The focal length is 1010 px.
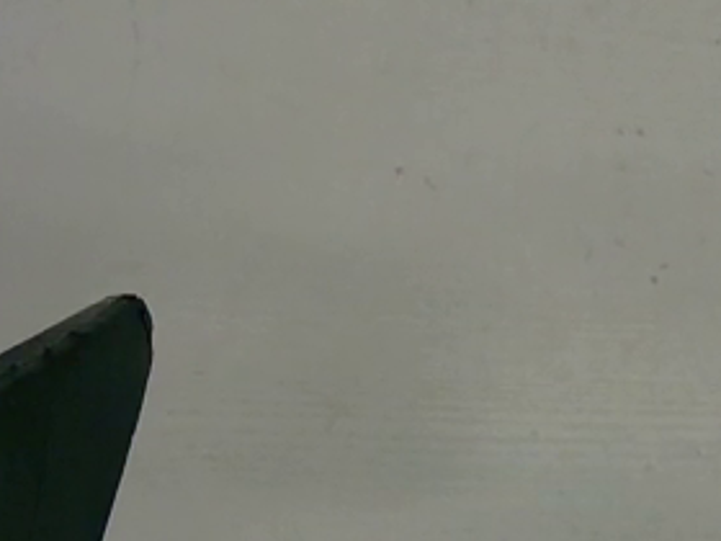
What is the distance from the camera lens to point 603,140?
0.373 meters

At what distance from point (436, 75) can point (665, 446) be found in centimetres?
15.9

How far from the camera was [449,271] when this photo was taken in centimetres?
35.9

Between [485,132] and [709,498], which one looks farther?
[485,132]

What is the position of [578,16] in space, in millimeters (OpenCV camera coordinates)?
(87, -101, 386)

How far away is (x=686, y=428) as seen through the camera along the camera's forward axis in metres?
0.345

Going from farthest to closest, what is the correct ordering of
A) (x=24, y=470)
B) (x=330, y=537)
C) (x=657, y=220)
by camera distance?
(x=657, y=220) > (x=330, y=537) > (x=24, y=470)

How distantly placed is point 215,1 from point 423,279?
134mm

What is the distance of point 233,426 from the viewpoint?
13.56 inches

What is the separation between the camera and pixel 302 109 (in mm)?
374

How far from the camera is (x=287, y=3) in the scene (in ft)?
1.266

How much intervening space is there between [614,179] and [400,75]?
90 millimetres

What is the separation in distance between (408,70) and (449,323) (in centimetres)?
9.8

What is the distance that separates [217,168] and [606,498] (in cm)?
17.7

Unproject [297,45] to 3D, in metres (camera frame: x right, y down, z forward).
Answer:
(-0.023, -0.086, 0.381)

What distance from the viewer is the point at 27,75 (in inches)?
14.82

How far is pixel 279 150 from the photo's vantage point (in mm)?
370

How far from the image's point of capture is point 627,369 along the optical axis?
0.350m

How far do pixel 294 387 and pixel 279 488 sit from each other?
0.032 meters

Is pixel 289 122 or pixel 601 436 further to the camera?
pixel 289 122

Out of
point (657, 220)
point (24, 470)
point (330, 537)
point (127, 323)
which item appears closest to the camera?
point (24, 470)

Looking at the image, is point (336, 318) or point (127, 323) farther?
point (336, 318)

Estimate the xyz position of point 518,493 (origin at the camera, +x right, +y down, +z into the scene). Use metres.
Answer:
(0.053, 0.073, 0.340)
